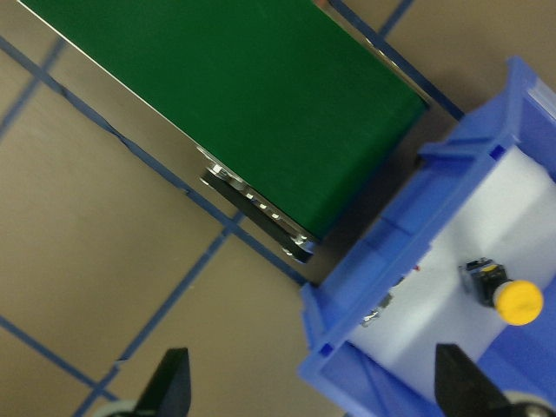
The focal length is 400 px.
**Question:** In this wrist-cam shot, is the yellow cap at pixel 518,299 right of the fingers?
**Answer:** Yes

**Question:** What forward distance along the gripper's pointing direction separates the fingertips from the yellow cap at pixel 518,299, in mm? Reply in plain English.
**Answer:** Looking down the gripper's axis, the fingertips are behind the yellow cap at pixel 518,299 by 204 millimetres.

